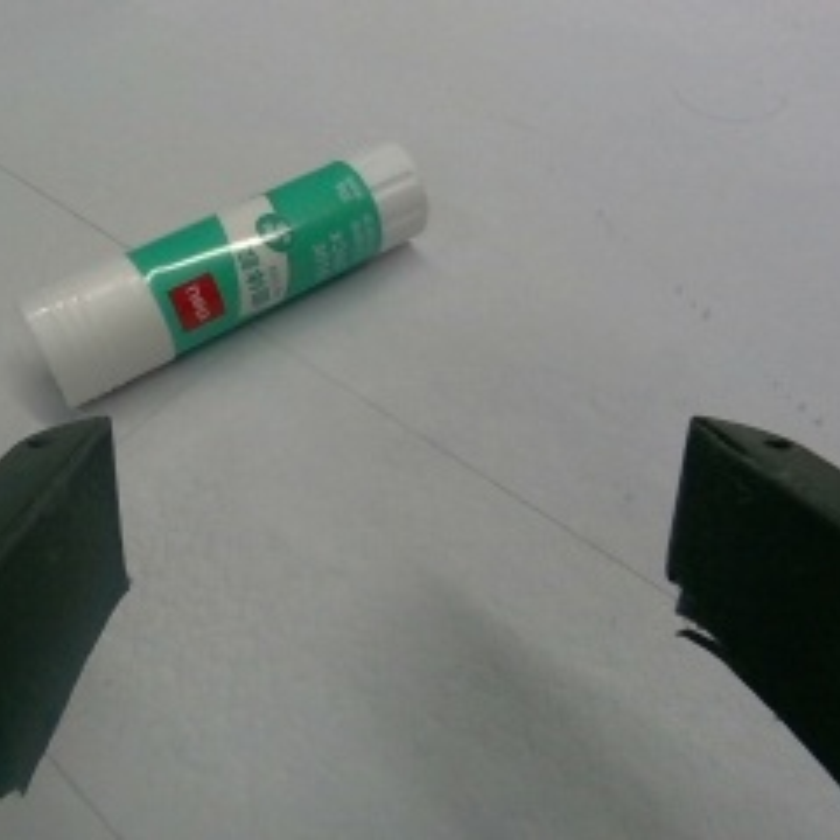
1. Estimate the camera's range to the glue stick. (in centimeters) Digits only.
16.2
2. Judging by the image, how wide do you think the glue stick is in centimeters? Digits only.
2.4
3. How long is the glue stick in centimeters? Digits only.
9.5
